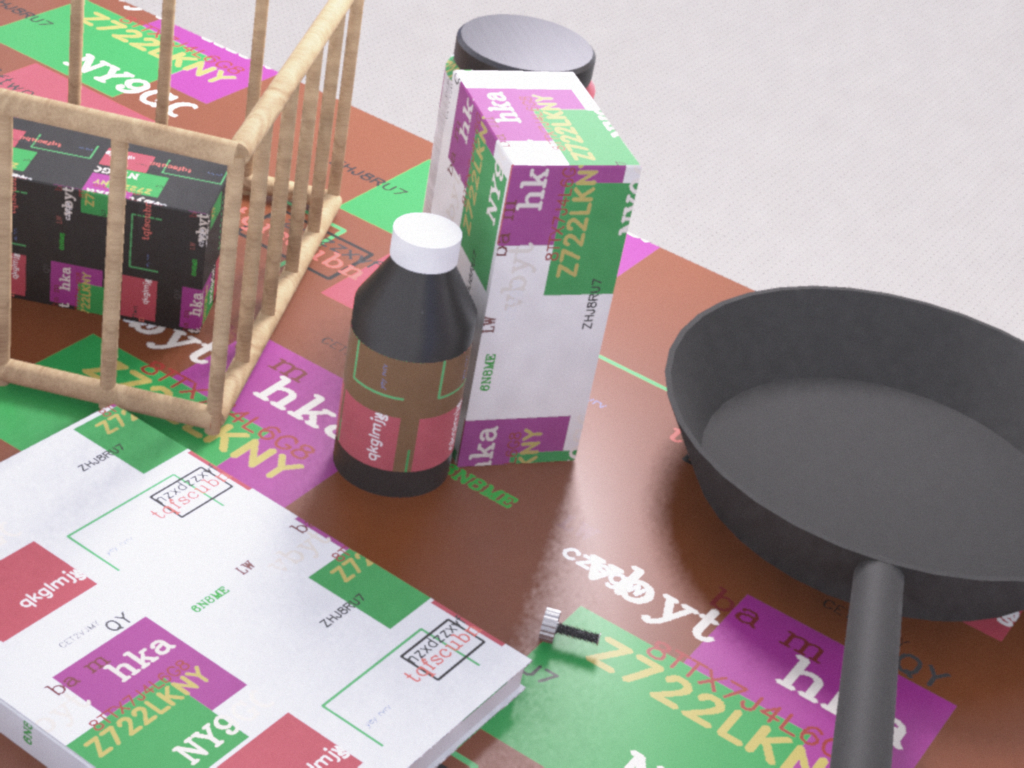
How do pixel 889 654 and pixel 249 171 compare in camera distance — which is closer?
pixel 889 654

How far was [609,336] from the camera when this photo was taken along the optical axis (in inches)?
38.65

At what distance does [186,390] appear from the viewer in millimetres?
877

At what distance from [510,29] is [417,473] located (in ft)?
0.81

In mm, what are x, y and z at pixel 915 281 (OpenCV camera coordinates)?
(563, -143, 2537)

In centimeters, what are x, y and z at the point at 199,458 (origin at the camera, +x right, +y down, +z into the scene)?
(-13.9, 3.3, 80.8)

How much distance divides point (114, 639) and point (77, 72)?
1.398 ft

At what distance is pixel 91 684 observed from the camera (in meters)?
0.68

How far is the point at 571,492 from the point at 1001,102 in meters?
2.47

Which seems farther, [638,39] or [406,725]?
[638,39]

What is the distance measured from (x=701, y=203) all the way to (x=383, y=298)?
1880mm

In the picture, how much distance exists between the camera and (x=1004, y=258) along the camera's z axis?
264.0 cm

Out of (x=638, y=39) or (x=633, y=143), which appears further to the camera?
(x=638, y=39)

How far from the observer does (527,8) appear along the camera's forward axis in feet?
10.25

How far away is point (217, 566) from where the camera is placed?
29.56 inches

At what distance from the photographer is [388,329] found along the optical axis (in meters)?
0.79

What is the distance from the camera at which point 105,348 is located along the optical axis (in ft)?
2.74
